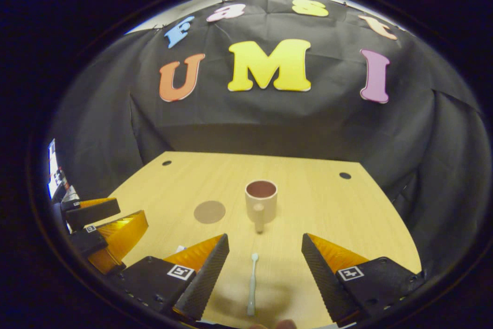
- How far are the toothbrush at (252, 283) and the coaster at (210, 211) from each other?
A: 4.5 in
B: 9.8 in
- B
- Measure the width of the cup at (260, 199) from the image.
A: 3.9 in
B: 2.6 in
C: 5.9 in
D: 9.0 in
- B
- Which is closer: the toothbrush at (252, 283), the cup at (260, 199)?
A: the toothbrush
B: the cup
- A
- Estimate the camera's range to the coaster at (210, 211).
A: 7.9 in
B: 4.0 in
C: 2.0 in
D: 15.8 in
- D
